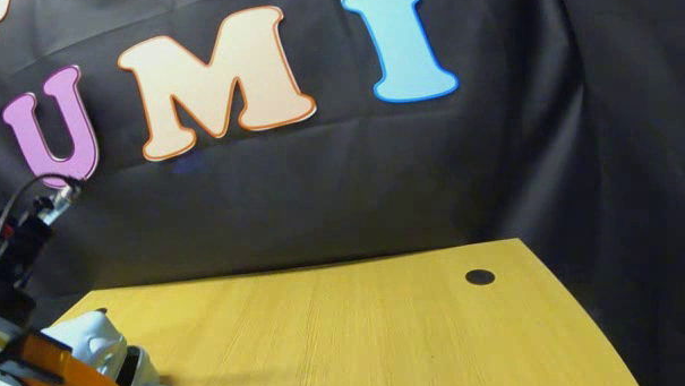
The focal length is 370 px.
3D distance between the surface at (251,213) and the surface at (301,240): 122 mm
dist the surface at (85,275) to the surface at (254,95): 680 mm
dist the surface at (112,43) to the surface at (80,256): 616 mm
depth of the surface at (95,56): 647 mm
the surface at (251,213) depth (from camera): 736 mm
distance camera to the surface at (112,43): 647 mm
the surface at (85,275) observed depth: 767 mm
